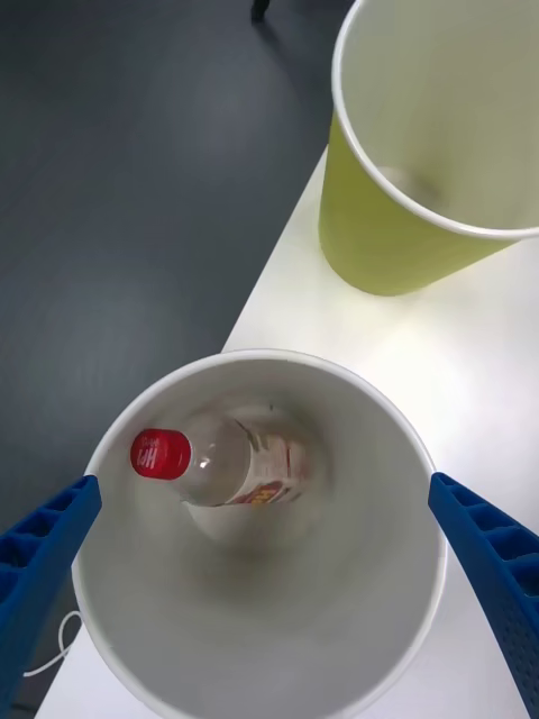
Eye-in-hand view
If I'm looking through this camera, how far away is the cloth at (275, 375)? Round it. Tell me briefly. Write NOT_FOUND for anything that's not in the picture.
NOT_FOUND
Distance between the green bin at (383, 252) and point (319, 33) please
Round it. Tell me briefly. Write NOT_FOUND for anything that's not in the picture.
131cm or so.
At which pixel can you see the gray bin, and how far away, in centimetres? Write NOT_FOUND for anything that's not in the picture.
(371, 628), 27cm
